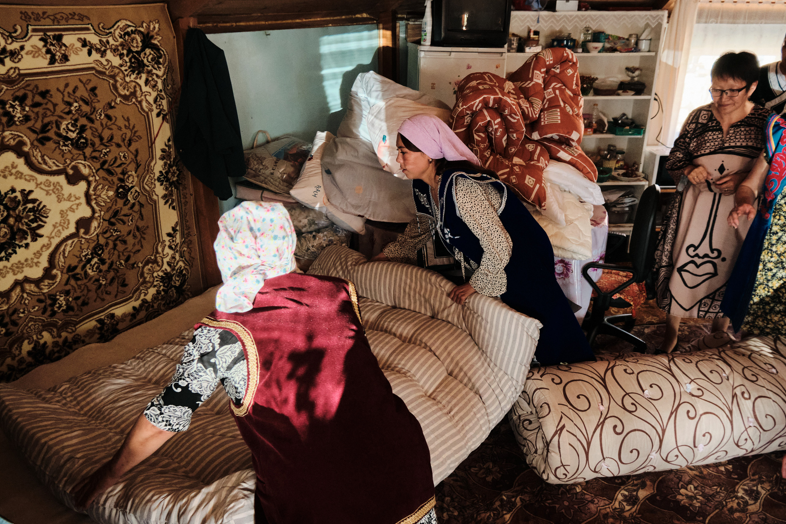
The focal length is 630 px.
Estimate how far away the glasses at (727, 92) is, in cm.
293.0
